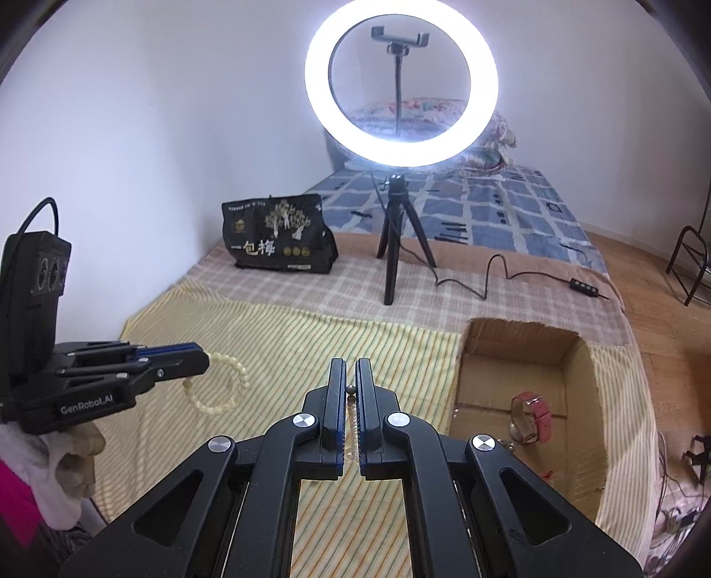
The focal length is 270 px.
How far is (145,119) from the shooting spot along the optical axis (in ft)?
1.198

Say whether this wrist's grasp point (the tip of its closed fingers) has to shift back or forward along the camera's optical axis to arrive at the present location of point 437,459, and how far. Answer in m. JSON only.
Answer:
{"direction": "back", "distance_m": 0.070}

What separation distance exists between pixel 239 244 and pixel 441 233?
0.458 m

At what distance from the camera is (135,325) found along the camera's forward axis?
44.3 cm

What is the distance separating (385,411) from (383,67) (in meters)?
1.648

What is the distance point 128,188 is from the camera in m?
0.390

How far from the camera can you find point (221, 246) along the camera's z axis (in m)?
0.648

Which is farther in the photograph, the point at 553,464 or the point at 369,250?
the point at 369,250

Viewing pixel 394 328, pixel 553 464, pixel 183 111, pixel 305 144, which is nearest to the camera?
pixel 553 464

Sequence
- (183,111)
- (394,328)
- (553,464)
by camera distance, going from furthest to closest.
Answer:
(183,111) → (394,328) → (553,464)

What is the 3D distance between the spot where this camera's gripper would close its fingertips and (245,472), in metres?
0.076

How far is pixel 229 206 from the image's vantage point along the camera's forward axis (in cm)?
50.4

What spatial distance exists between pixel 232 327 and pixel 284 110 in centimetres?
76.7

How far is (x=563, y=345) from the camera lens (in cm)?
26.6

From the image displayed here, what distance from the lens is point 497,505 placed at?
0.041 m

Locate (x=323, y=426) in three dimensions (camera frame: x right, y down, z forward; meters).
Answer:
(-0.008, 0.039, 0.075)

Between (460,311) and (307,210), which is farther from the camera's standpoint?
(307,210)

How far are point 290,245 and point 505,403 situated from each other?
1.424 ft

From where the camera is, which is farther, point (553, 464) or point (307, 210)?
point (307, 210)

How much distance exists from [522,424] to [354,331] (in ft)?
0.855

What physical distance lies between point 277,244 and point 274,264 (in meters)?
0.044

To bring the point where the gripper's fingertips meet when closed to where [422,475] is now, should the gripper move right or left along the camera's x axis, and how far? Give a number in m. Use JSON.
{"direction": "right", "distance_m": 0.016}

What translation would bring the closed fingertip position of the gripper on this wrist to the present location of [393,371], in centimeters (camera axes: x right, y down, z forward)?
(5.4, 5.9, 20.2)

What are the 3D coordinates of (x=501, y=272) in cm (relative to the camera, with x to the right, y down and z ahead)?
(28.4, -4.4, 45.7)

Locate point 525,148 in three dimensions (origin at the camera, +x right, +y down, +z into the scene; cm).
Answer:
(95.8, -80.7, 111.0)

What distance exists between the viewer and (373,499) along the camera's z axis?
215 millimetres

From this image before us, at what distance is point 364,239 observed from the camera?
597 mm
